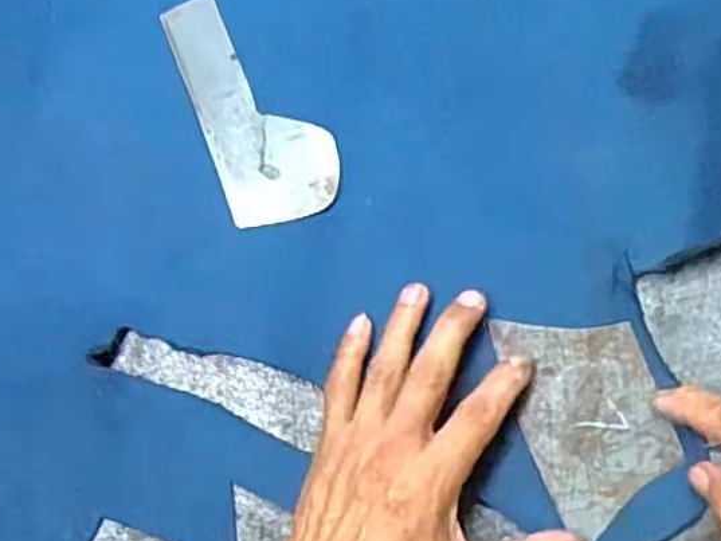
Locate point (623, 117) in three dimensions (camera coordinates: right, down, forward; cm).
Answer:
(13.0, -7.5, 39.7)

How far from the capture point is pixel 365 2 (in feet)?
1.47

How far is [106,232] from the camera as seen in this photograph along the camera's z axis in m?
0.45

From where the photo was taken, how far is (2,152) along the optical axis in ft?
1.53

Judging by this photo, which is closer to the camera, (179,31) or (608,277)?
(608,277)

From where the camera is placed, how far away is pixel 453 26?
0.43 metres

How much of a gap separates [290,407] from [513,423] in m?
0.12

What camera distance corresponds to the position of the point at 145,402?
0.43 metres

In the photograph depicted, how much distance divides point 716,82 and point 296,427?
271 mm

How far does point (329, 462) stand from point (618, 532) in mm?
142

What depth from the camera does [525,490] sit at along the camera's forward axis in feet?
1.28

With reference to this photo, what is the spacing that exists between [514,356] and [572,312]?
0.123 feet

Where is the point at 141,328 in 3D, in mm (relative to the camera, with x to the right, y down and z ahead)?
(-119, 31, 438)

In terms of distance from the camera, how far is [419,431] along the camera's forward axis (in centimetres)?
36.8

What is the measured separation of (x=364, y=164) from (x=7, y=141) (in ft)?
0.69

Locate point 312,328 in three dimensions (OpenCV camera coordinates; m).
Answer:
(-0.025, 0.030, 0.419)

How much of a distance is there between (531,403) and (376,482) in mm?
88

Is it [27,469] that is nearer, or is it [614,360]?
[614,360]

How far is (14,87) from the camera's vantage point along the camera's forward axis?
0.47 m

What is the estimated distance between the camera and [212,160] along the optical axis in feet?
1.43

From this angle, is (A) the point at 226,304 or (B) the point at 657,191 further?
(A) the point at 226,304
